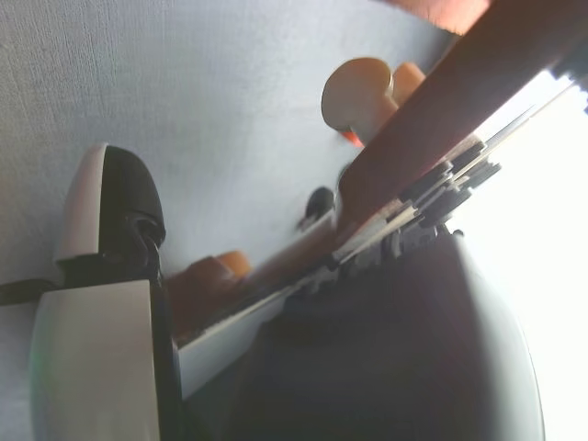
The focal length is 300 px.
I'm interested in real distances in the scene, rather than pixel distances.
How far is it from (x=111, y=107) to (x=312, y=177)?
191mm

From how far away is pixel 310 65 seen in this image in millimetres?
179

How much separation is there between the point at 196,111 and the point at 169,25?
41 millimetres

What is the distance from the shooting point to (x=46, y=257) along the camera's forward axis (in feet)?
0.48

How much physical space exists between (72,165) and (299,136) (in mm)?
142

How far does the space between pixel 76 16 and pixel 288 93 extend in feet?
0.36

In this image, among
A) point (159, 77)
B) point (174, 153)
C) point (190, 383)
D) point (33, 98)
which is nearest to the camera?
point (33, 98)

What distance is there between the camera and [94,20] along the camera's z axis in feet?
0.31

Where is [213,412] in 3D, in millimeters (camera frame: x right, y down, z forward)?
(-205, 386, 624)

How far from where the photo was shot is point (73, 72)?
10.0 cm

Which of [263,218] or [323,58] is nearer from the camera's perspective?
[323,58]

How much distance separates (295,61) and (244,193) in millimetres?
99

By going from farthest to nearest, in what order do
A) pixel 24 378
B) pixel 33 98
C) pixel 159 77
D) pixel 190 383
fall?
pixel 190 383, pixel 24 378, pixel 159 77, pixel 33 98

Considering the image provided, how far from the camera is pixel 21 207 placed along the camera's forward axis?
120 millimetres

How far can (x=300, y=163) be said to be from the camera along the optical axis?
25.3 centimetres

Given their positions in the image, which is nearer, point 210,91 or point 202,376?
point 210,91

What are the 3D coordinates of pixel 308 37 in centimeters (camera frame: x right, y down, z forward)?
(-0.2, -10.4, 16.2)

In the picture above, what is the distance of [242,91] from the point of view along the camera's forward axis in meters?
0.16

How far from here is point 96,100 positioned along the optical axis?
11.2 cm

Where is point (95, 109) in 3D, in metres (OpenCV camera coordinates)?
(-0.084, -0.046, 0.114)

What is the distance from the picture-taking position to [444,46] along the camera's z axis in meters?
0.28

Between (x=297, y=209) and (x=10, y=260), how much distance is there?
22.6 cm

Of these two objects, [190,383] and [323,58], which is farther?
[190,383]
